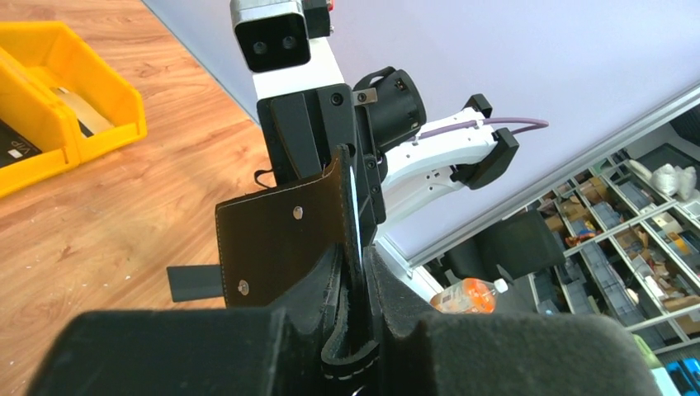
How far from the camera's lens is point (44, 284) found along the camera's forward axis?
0.383 m

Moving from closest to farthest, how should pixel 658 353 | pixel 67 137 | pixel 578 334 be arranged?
pixel 578 334
pixel 67 137
pixel 658 353

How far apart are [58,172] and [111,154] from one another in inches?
4.09

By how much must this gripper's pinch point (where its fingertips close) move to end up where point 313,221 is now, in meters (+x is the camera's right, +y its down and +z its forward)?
(-0.018, -0.010, 0.009)

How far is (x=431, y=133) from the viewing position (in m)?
0.427

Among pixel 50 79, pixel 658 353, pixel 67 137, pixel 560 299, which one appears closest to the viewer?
pixel 67 137

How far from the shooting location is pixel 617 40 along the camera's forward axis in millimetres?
676

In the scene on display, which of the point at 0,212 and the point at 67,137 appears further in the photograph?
the point at 67,137

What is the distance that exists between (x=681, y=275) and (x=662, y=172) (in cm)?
136.6

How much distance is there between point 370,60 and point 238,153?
363 millimetres

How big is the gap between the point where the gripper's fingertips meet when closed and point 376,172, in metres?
0.110

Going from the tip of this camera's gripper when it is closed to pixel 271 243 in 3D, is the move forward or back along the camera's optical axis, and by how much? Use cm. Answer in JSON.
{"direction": "forward", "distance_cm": 2.7}

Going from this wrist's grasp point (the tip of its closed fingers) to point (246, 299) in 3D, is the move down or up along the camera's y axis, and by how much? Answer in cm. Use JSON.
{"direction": "down", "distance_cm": 3.2}

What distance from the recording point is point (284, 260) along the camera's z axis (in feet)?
0.565

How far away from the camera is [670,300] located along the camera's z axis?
3.725 m

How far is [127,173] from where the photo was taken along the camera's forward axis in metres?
0.530

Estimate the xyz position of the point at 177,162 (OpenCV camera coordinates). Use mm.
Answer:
(-308, -67, 611)

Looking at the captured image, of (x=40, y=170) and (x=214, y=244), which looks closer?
(x=40, y=170)

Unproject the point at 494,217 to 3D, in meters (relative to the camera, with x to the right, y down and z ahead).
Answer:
(0.343, 0.039, 0.888)

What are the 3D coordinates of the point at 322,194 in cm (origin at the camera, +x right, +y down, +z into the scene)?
(-1.5, -0.3, 15.3)

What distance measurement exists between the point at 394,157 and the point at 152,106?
0.491m

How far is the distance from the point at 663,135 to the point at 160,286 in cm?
617.7

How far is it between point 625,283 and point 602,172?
175.8cm

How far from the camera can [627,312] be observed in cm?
392.8

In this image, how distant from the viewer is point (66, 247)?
1.367ft

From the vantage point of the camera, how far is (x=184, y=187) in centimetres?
59.1

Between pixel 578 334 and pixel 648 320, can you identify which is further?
pixel 648 320
